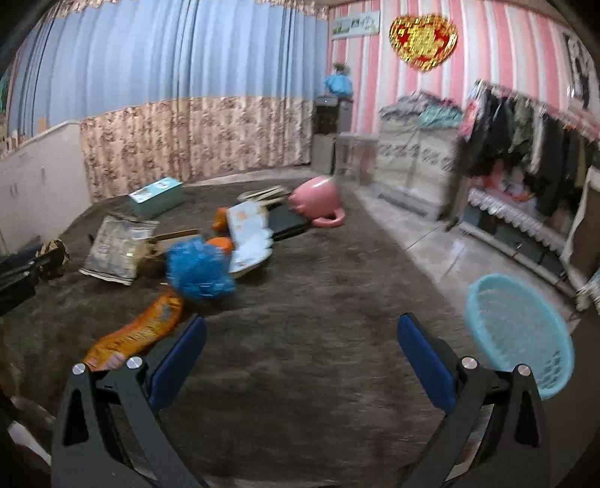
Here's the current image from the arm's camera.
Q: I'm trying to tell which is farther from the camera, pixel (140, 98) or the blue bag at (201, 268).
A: Pixel (140, 98).
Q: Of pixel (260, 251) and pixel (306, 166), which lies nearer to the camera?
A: Pixel (260, 251).
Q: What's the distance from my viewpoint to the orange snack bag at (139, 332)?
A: 7.2 inches.
